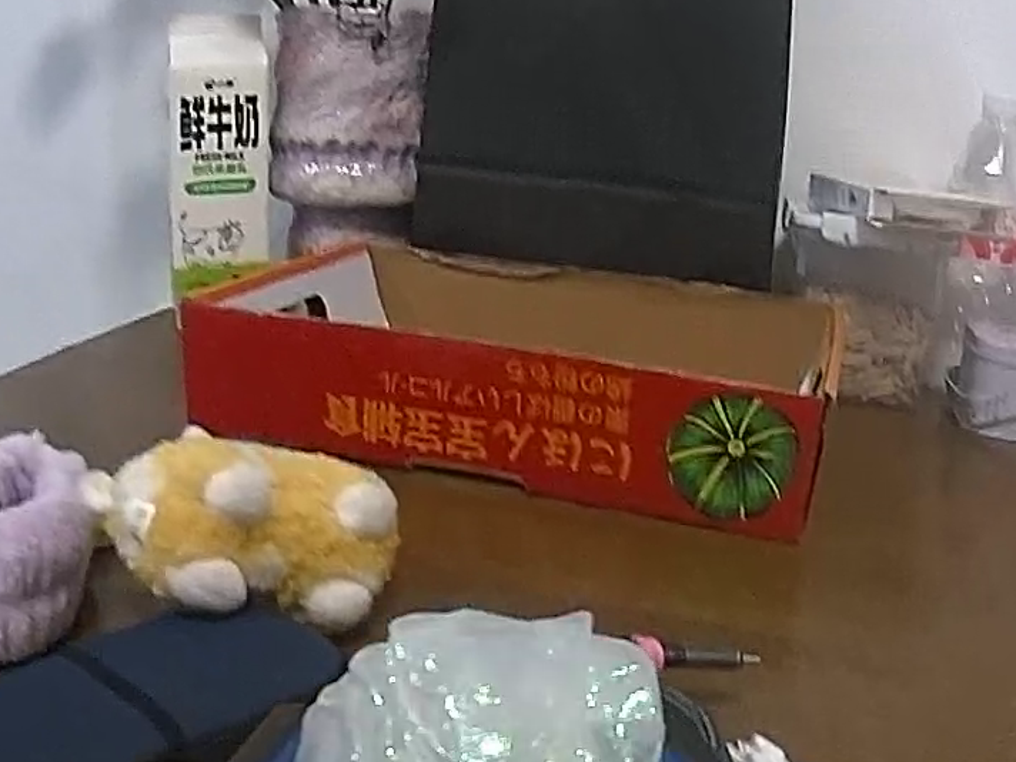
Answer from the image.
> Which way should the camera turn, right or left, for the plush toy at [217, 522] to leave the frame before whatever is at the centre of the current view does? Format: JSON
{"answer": "right"}
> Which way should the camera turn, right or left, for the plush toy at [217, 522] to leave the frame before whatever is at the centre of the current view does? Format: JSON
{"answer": "right"}
